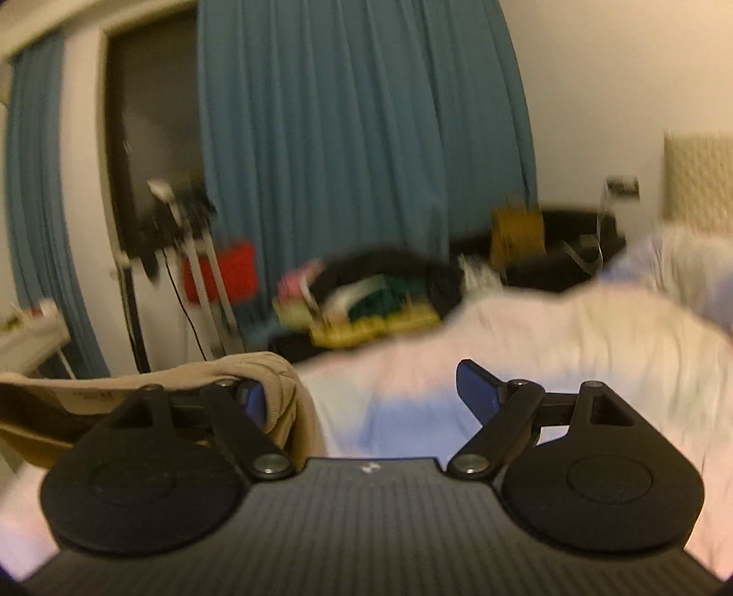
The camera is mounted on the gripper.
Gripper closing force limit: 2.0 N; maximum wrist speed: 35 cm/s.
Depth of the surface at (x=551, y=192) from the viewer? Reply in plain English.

The surface at (x=551, y=192) sits about 1.74 m away.

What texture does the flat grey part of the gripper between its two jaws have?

Fine parallel ridges

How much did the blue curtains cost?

The photo can't tell us what the curtains cost.

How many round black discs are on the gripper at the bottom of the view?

Two

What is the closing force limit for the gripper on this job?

The gripper's closing force limit is 2.0 N.

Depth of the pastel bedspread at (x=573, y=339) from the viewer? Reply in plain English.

Its depth is about 0.54 m.

